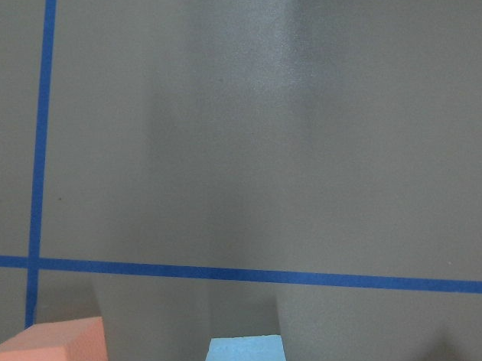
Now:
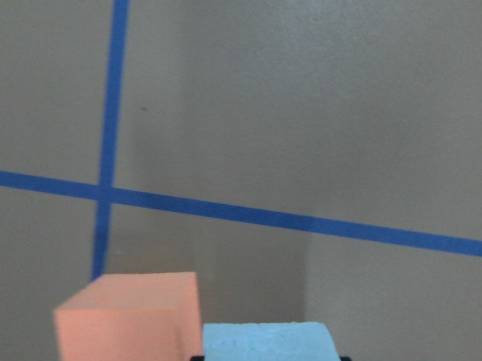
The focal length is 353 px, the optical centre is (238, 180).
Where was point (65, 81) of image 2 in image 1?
[1, 183]
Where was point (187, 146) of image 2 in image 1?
[91, 224]
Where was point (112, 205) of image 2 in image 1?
[40, 271]
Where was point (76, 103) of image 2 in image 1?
[10, 198]
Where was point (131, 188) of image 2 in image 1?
[52, 257]
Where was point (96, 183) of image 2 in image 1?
[26, 255]
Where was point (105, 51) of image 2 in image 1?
[29, 160]
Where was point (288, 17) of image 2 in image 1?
[154, 128]
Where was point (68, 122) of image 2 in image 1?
[4, 212]
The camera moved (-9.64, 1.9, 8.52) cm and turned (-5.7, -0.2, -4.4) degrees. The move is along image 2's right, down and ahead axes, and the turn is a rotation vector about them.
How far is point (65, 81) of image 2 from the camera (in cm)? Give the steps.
In image 1: (1, 183)
Lens distortion: small
Without the rotation = (1, 183) rotated by (5.7, 0.2, 4.4) degrees = (3, 130)
Shift in x = 3 - 65 = -62 px
Pixels from centre = 3 - 238 = -235 px
Depth = (focal length * move right - pixels from centre * move ahead) / shift = (353 * (-9.64) - (-235) * 8.52) / (-62) = (-3402.92 - (-2002.2)) / (-62) = -1400.72 / (-62) = 22.6 cm
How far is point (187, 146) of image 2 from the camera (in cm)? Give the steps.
In image 1: (91, 224)
Lens distortion: small
Without the rotation = (91, 224) rotated by (5.7, 0.2, 4.4) degrees = (92, 177)
Shift in x = 92 - 187 = -95 px
Pixels from centre = 92 - 238 = -146 px
Depth = (focal length * move right - pixels from centre * move ahead) / shift = (353 * (-9.64) - (-146) * 8.52) / (-95) = (-3402.92 - (-1243.92)) / (-95) = -2159 / (-95) = 22.7 cm
